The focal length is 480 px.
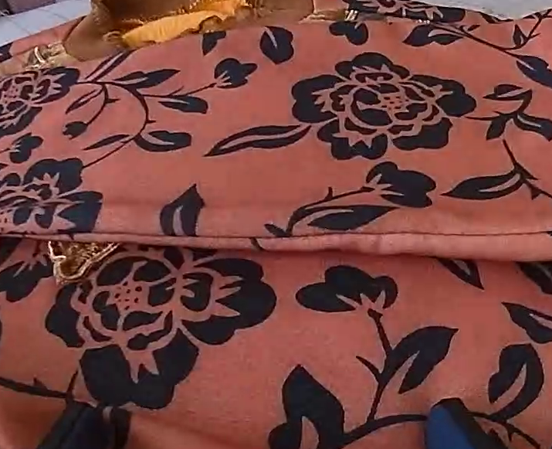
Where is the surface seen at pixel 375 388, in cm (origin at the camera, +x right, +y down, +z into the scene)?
(2.6, 4.2, 11.6)

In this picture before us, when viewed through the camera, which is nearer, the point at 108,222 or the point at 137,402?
the point at 137,402

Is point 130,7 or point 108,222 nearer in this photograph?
point 108,222

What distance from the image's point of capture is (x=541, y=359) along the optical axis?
114 millimetres

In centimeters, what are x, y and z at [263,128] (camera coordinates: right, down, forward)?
(-0.5, -3.8, 18.6)

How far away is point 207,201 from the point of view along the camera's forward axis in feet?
0.516

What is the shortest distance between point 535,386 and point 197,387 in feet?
0.304

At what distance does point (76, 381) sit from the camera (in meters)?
0.127

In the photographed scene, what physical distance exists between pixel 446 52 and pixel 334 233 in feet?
0.438

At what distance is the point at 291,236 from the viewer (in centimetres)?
14.0

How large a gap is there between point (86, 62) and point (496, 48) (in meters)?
0.223

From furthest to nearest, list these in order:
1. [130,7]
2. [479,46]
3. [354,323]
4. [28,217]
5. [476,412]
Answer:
1. [130,7]
2. [479,46]
3. [28,217]
4. [354,323]
5. [476,412]

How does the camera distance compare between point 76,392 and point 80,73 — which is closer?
point 76,392

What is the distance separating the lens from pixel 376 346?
0.124 meters

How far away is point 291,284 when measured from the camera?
14.0 centimetres

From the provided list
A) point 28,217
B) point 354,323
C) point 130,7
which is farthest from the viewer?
point 130,7

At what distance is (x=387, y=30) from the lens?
0.735ft

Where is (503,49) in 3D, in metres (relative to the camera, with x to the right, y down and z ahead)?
(0.116, -0.091, 0.212)

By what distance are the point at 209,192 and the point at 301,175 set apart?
0.104 feet

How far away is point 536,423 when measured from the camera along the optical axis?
103mm

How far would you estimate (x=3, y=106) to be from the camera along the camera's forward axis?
239 mm

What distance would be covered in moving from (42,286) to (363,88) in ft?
0.492

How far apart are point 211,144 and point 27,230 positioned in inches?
3.05
